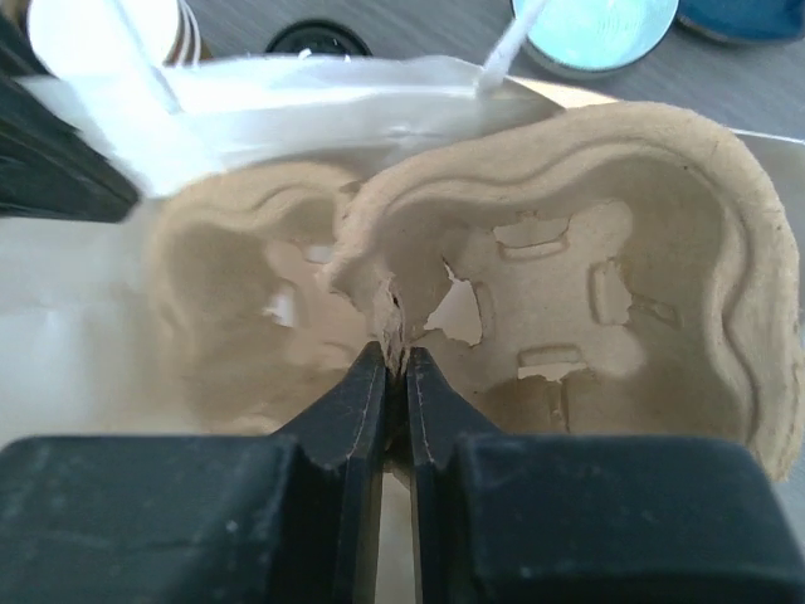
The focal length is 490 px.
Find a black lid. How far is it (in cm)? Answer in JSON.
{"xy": [317, 37], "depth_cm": 34.3}
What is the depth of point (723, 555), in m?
0.03
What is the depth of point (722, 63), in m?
0.37
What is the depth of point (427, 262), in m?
0.14
